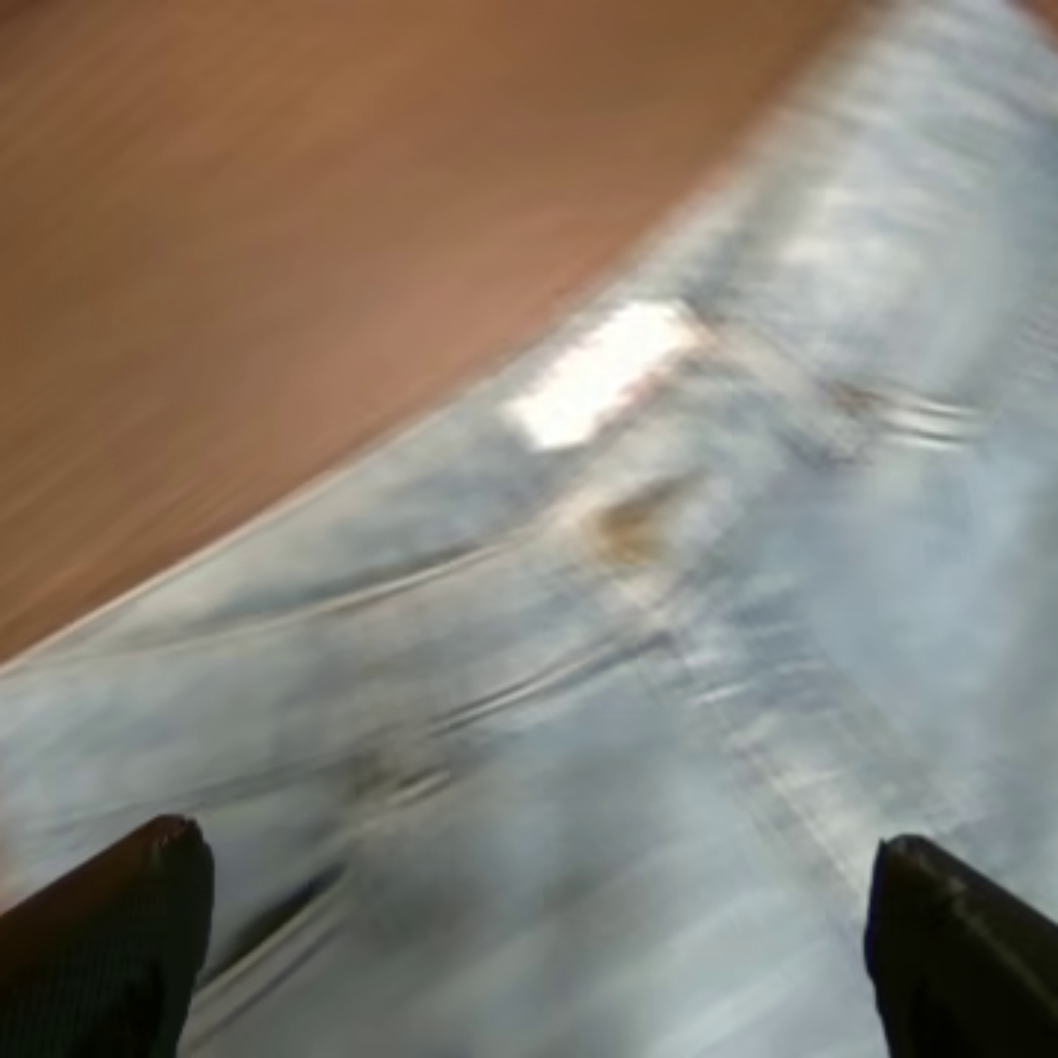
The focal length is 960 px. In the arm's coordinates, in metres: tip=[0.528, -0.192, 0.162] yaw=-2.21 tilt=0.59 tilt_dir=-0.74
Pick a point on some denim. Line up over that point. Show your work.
Denim: pixel (997, 571)
Where the gripper would land: (502, 736)
Error right in the picture ≈ 0.142 m
Error up in the picture ≈ 0.047 m
Picture right, in the arm's axes = (cos(yaw), sin(yaw)) = (cos(-2.21), sin(-2.21)) = (-0.597, -0.803)
Picture up, in the arm's axes = (-sin(yaw), cos(yaw)) = (0.803, -0.597)
Move = error right × picture right + error up × picture up = 0.142 × (-0.597, -0.803) + 0.047 × (0.803, -0.597) = (-0.047, -0.142) m
Target = tip + move = (0.528, -0.192) + (-0.047, -0.142) = (0.481, -0.334) m
Distance to move = √((-0.047)² + (-0.142)²) = 0.150 m
Lined up already (within 0.02 m)? 0.150 ≥ 0.02, so no
